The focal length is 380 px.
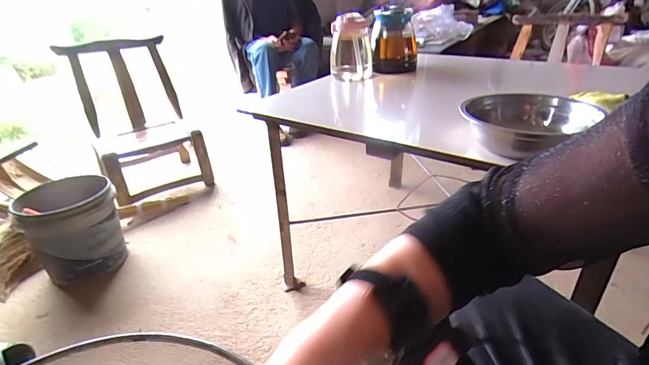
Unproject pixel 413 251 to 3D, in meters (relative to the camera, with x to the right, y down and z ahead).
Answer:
(0.075, 0.058, 0.317)

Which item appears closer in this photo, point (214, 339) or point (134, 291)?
point (214, 339)

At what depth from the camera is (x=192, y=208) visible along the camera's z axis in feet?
5.213

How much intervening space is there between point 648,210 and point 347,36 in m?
0.916

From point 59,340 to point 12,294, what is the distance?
338 millimetres

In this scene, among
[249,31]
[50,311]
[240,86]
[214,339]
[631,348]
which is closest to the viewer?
[631,348]

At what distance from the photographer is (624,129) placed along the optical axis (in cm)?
23.6

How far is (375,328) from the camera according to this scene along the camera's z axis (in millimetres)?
274

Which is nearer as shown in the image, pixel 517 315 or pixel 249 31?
pixel 517 315

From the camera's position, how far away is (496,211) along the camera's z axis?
306 mm

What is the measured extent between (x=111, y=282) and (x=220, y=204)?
494 mm

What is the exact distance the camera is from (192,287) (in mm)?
1141

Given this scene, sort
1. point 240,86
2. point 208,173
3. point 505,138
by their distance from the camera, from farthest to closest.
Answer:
point 240,86 > point 208,173 > point 505,138

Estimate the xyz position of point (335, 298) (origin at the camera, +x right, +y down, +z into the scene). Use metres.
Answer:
(0.009, 0.095, 0.308)

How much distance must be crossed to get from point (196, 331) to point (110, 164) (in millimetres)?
840

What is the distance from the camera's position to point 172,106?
1.754 m

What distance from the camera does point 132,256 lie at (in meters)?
1.278

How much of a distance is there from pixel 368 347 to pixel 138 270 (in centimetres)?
116.2

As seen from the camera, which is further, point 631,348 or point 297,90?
point 297,90

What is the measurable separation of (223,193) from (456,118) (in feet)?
3.362

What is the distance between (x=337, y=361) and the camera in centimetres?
25.6

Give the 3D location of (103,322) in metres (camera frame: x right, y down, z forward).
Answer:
(-0.606, 0.384, 1.034)

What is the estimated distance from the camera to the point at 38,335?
981 mm
